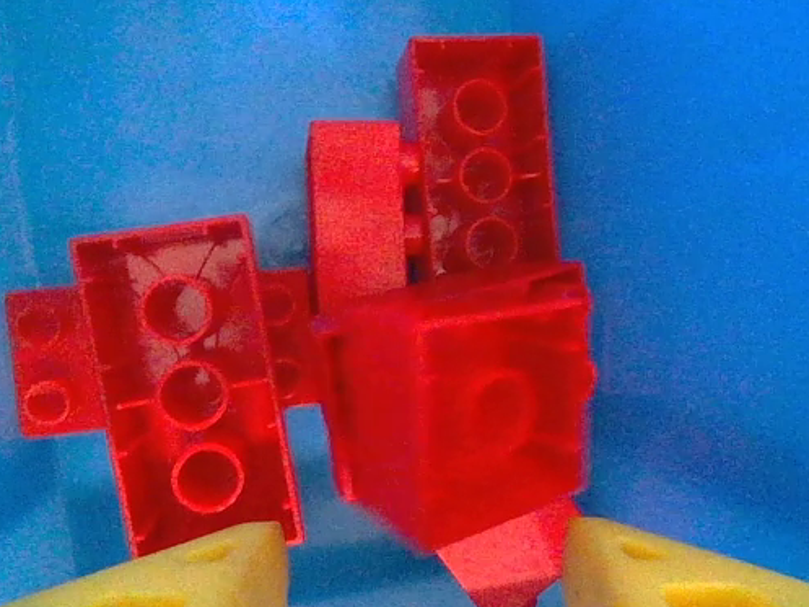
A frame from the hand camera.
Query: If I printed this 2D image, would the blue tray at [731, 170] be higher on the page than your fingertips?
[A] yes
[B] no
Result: A
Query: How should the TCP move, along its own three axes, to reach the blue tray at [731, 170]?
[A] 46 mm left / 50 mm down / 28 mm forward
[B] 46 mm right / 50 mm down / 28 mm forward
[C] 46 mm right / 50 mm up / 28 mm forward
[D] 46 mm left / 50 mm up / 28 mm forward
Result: C
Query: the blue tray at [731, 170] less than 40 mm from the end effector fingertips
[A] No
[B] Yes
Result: A
